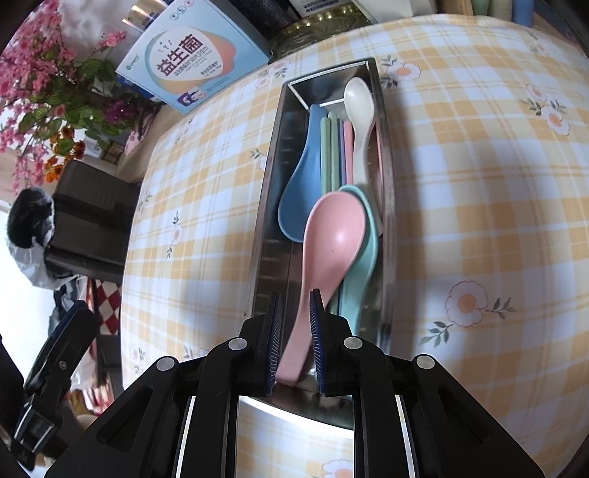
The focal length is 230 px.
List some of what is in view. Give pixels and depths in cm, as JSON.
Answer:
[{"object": "checked tablecloth", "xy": [486, 204], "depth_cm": 12.2}, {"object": "pink spoon", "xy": [331, 239], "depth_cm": 14.6}, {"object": "blue spoon", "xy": [299, 189], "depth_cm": 18.6}, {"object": "long steel utensil tray", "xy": [267, 227], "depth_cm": 16.7}, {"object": "teal spoon", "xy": [363, 257], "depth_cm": 13.7}, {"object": "white spoon", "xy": [360, 106], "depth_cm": 17.3}]

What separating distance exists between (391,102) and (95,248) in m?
0.734

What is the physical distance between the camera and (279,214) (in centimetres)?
17.4

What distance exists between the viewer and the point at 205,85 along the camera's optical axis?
0.409 metres

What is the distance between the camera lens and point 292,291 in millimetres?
180

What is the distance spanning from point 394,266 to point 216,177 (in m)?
0.238

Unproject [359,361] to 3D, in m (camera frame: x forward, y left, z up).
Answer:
(0.067, -0.021, -0.040)

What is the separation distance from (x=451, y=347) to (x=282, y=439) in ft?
0.513

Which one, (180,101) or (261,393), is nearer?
(261,393)

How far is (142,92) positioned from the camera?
1.857 feet

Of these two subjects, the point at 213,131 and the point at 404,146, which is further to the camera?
the point at 213,131

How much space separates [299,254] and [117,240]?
638 mm

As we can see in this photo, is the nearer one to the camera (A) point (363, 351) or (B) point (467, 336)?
(A) point (363, 351)

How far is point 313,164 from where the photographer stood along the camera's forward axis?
18.5 cm

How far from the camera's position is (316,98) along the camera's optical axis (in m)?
0.213

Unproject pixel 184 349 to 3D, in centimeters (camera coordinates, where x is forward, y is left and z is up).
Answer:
(22.9, 12.8, -12.9)

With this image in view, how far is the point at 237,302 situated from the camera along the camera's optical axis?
20.6cm

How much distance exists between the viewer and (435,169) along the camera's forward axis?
148 millimetres
